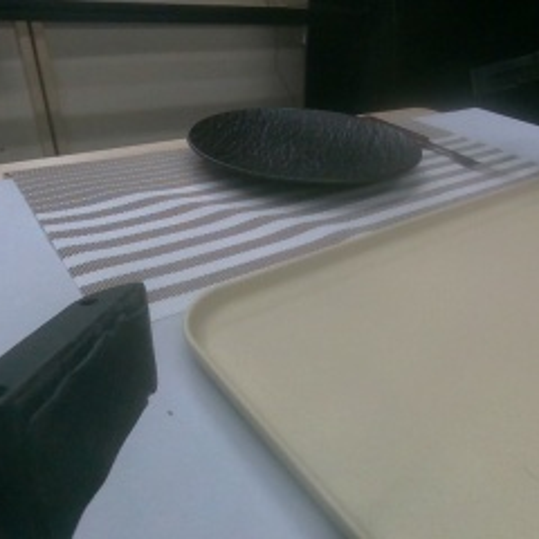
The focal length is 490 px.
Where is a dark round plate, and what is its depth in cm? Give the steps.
Pixel: (290, 144)
Endpoints: (187, 137), (420, 154)
Span in pixels = √((420 - 187)² + (154 - 137)²) = 234 px
Actual span ≈ 20.5 cm
Distance = focal length × actual span / span in pixels = 490 × 20.5 / 234 = 42.9 cm
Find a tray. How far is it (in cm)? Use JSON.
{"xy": [407, 353], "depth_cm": 23.2}
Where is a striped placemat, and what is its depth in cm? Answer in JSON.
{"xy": [156, 218], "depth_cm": 33.5}
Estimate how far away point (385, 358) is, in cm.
22.8
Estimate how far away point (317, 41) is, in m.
1.603
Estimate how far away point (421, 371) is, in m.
0.222
